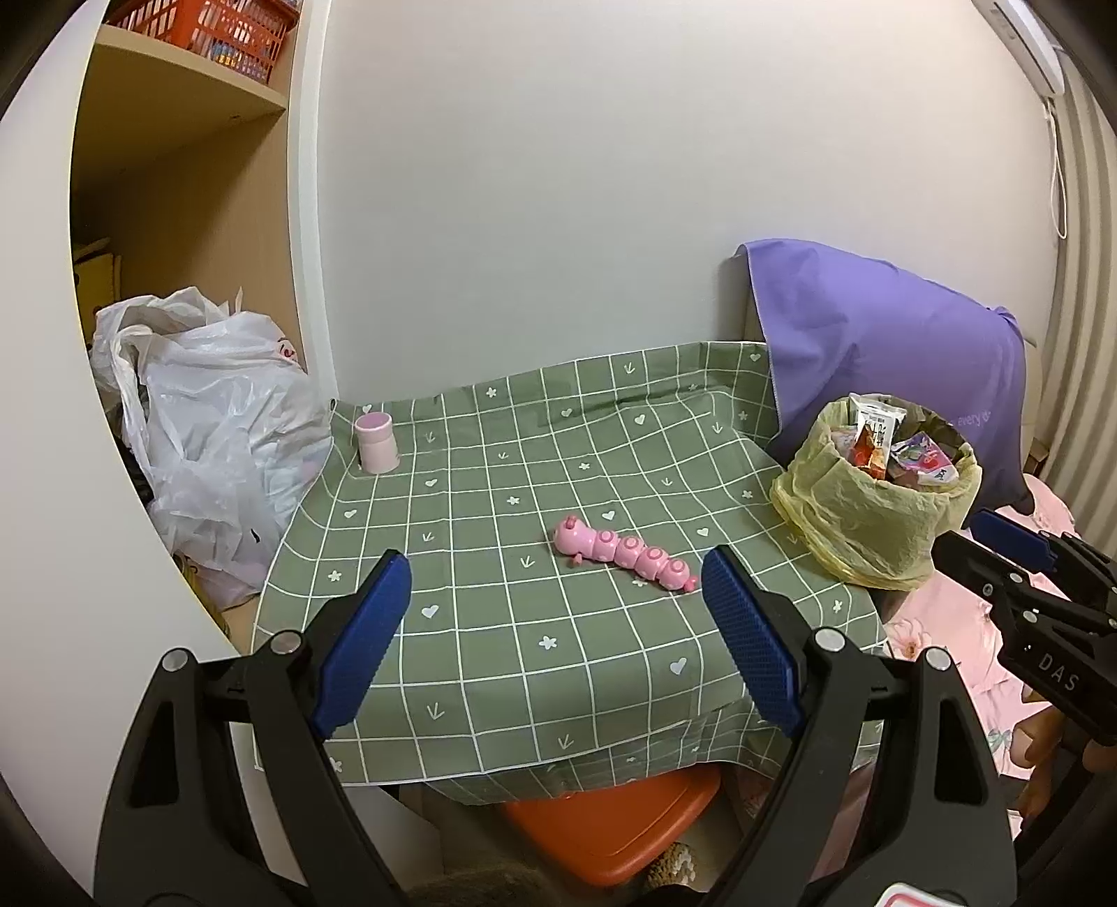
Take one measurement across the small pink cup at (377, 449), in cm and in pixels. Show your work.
Real size ≈ 8.2 cm
Opposite edges: (370, 411), (382, 474)
Apparent size = √((382 − 370)² + (474 − 411)²) = 64 px
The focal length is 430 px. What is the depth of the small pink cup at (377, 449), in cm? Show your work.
Distance = focal length × real size / apparent size = 430 × 8.2 / 64 = 55.1 cm
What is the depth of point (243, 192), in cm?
33.8
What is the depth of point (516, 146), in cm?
43.0
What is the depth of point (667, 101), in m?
0.41
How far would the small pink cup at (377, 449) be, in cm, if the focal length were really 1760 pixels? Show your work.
Distance = focal length × real size / apparent size = 1760 × 8.2 / 64 = 225.5 cm
